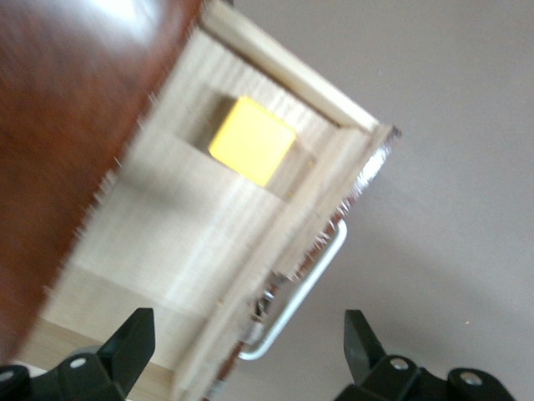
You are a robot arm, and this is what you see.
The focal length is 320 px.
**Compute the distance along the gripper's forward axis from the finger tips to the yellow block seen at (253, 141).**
The approach depth from the fingertips to the yellow block seen at (253, 141) is about 7.9 cm.

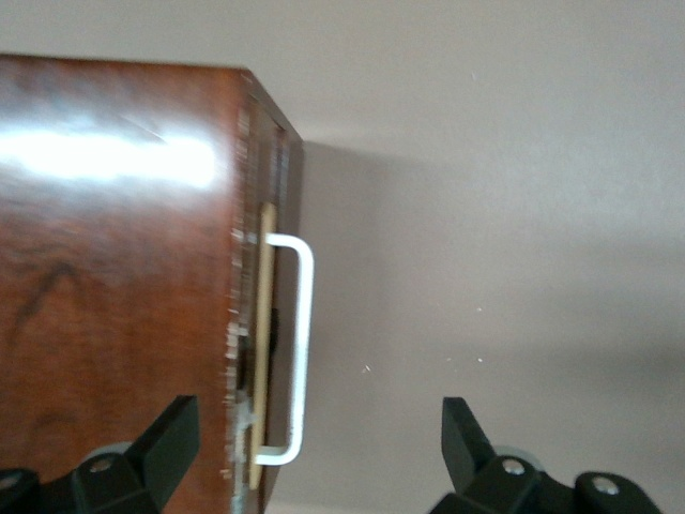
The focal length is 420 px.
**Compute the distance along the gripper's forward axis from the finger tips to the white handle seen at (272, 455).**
The approach depth from the fingertips to the white handle seen at (272, 455) is about 12.2 cm.

